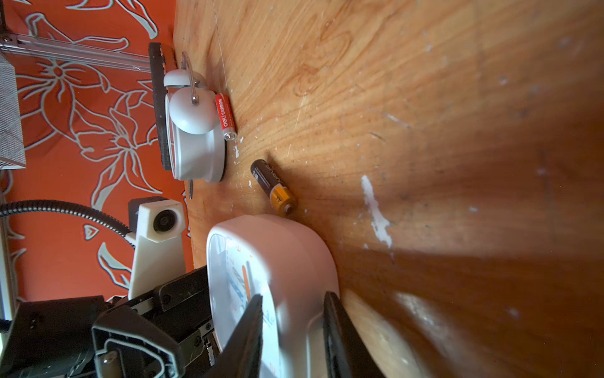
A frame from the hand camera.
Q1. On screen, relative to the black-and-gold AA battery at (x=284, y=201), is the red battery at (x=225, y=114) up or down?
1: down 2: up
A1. 2

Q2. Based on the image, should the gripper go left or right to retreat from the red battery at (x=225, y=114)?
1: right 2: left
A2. 1

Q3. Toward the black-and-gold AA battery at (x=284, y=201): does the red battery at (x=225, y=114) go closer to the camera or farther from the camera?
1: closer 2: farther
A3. 1

